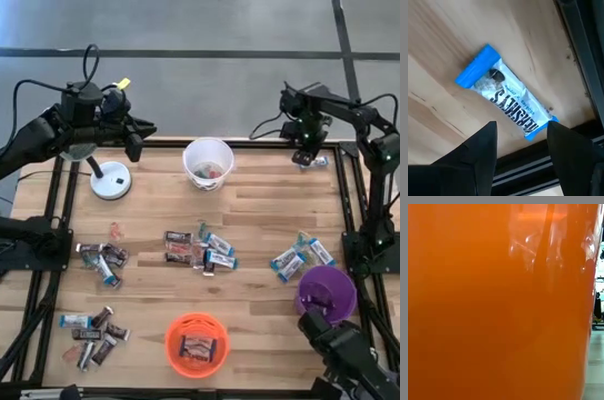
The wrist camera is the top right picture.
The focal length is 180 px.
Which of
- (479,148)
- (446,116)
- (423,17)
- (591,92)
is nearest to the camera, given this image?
(479,148)

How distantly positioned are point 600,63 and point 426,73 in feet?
0.397

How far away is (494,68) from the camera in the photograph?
12.2 cm

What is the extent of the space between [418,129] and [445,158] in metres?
0.120

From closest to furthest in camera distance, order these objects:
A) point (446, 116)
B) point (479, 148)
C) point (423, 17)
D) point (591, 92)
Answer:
point (479, 148) → point (423, 17) → point (591, 92) → point (446, 116)

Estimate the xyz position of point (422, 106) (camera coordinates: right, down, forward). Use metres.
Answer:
(-0.070, 0.008, 0.149)

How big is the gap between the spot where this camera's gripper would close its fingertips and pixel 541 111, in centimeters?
4.5

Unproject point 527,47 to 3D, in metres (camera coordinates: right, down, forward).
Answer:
(0.014, -0.035, 0.122)

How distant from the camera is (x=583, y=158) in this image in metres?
0.064

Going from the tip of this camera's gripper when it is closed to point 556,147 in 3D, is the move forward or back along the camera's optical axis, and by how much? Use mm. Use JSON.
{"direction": "back", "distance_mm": 19}

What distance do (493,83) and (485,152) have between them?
0.062 m

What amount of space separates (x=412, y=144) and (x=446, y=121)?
5.2cm

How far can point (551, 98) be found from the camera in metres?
0.154

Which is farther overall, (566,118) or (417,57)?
(566,118)

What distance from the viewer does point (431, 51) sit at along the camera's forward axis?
0.387ft

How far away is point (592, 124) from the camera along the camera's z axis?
174mm

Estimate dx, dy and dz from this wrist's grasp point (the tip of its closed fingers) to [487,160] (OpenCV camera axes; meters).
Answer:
(-0.020, 0.008, -0.034)

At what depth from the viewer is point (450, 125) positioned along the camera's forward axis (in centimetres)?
16.5

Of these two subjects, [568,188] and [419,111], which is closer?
[568,188]

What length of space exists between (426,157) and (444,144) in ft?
0.105

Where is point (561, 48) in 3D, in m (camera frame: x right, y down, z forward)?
(0.039, -0.035, 0.124)

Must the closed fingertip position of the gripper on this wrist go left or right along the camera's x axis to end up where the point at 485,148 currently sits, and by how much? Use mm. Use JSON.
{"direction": "left", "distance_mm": 20}

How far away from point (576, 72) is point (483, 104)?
0.079 metres

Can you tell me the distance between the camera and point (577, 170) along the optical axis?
7.0cm

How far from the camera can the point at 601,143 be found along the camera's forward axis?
6.77 inches

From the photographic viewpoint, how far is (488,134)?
0.277 ft
